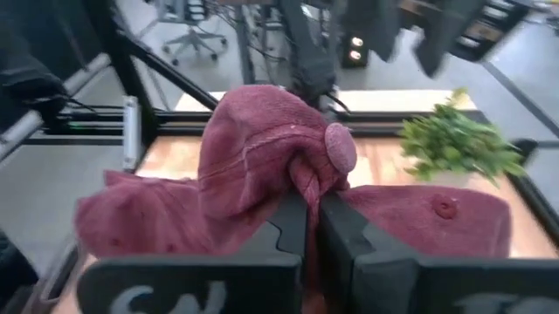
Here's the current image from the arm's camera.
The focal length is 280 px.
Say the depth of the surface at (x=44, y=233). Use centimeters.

About 148.2 centimeters.

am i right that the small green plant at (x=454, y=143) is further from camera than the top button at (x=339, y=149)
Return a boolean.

True

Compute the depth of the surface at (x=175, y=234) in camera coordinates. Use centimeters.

About 28.4 centimeters.

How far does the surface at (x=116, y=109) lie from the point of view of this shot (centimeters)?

About 69.1 centimeters.

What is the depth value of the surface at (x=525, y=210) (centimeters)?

About 45.3 centimeters.

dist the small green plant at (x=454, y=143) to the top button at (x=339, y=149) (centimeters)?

About 38.9 centimeters.

